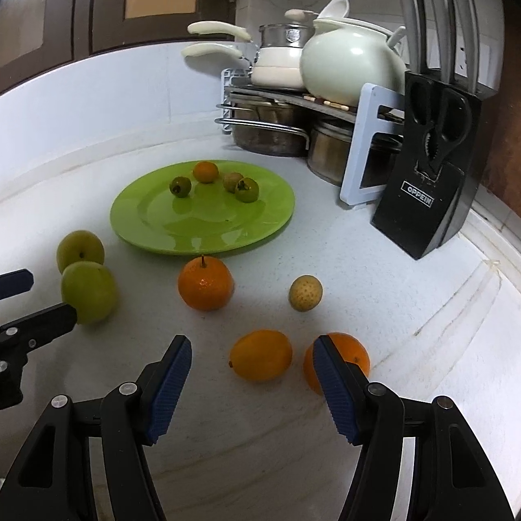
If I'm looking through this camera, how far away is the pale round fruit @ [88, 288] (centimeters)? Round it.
15 cm
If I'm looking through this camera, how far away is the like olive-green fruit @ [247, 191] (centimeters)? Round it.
28 cm
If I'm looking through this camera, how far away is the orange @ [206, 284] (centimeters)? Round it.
17 cm
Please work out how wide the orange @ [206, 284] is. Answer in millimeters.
40 mm
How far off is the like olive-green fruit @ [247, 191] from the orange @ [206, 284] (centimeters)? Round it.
15 cm
